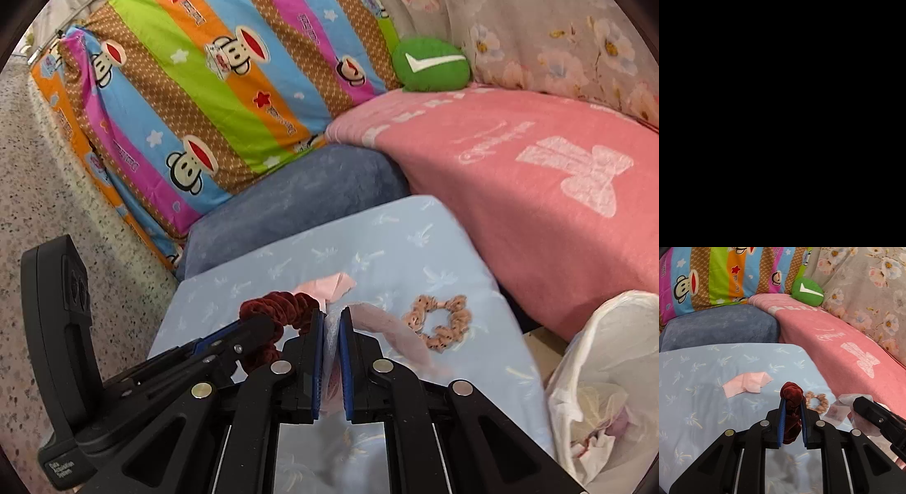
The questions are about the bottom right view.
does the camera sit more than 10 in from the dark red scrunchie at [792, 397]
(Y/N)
N
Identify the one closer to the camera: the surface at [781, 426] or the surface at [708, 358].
the surface at [781, 426]
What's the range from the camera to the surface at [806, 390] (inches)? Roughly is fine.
13 in
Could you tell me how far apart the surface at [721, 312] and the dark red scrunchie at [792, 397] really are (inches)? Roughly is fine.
31 in
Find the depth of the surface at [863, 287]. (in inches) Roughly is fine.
24 in
